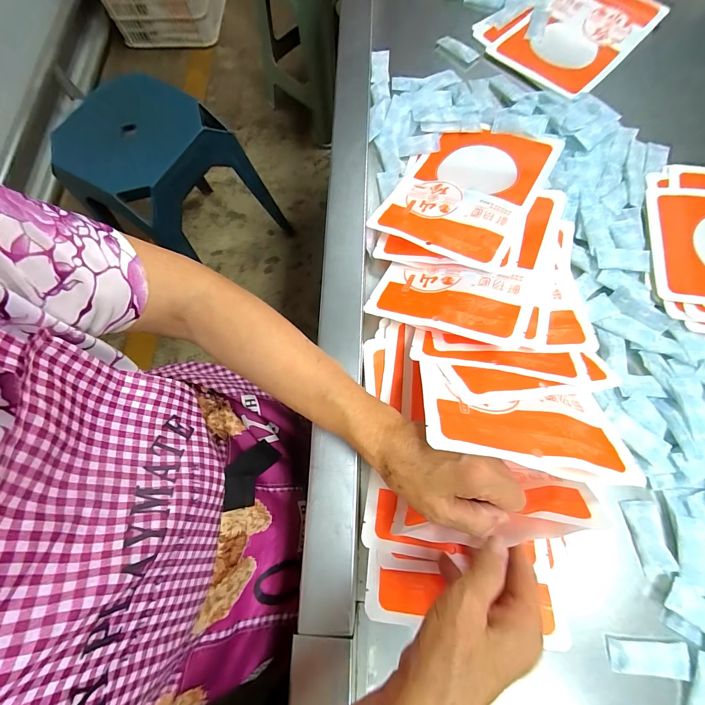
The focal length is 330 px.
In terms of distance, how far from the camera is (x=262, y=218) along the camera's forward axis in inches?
46.58

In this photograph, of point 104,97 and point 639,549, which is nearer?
point 639,549

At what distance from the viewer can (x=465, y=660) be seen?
188 mm

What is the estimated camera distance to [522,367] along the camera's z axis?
0.32m

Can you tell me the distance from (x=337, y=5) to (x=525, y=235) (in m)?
1.03

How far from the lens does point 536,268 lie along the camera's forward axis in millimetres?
364

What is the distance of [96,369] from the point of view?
0.732 ft

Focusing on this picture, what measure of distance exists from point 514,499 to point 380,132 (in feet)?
1.59

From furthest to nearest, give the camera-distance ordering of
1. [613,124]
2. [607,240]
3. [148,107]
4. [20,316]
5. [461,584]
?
1. [148,107]
2. [613,124]
3. [607,240]
4. [461,584]
5. [20,316]

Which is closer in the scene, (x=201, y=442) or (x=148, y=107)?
(x=201, y=442)

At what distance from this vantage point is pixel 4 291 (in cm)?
17.5

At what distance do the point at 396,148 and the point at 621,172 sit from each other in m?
0.30

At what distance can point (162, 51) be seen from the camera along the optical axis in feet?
4.93

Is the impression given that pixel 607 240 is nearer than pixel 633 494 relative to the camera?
No

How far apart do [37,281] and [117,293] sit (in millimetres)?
43

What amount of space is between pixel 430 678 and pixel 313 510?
5.55 inches

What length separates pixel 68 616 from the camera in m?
0.16

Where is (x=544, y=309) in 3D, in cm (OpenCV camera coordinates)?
(20.7, -4.6, 35.2)

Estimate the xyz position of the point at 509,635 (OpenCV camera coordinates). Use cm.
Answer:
(9.6, 17.3, 20.0)

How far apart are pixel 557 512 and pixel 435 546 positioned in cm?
11.5

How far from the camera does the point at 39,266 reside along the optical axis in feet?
0.63

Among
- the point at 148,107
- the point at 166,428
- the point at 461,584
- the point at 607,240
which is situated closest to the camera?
the point at 461,584

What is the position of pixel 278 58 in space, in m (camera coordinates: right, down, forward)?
(-0.289, -1.152, 1.282)
